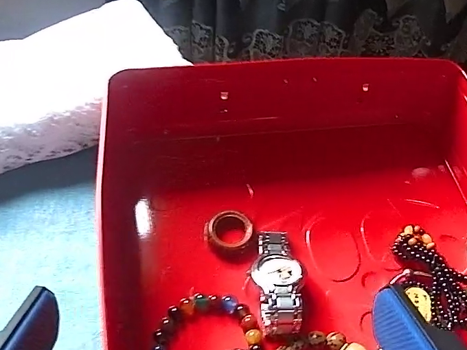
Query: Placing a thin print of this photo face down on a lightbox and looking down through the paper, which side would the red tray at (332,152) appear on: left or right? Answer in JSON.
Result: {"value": "left"}
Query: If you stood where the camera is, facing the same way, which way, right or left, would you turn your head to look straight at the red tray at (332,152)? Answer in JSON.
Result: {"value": "right"}
